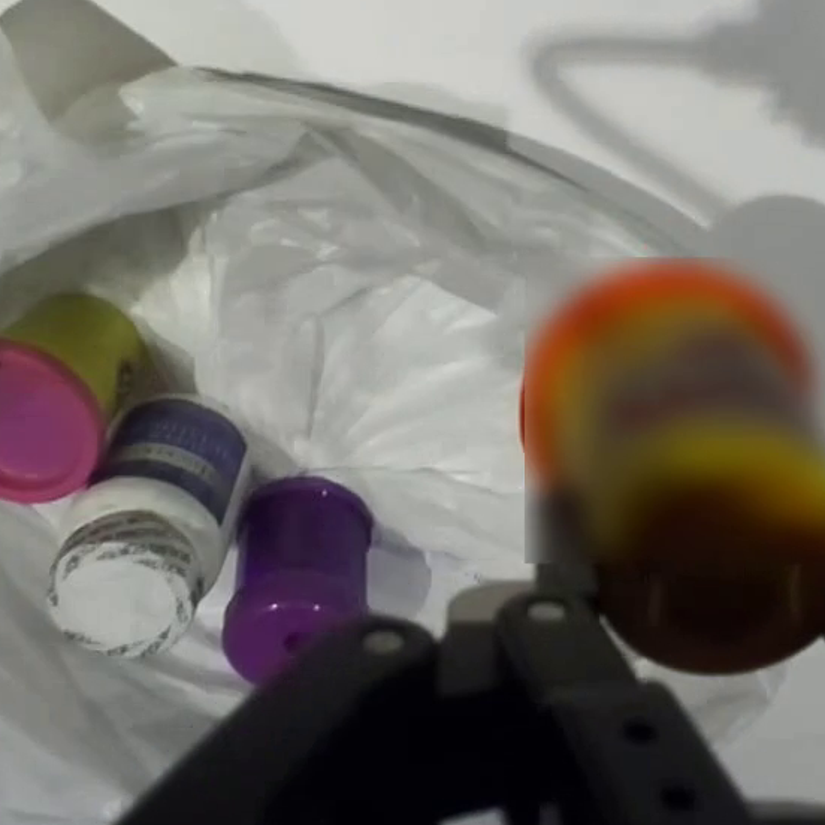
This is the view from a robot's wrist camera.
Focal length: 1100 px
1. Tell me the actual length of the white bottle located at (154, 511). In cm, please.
It's 8.3 cm long.
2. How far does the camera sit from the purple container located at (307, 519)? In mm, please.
Maybe 355 mm.
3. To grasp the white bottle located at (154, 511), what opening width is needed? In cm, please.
That'd be about 4.3 cm.
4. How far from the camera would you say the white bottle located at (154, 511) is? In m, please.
That's 0.304 m.
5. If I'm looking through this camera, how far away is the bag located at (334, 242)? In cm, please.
30.7 cm.
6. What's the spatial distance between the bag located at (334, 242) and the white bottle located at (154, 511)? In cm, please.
It comes to 9.0 cm.
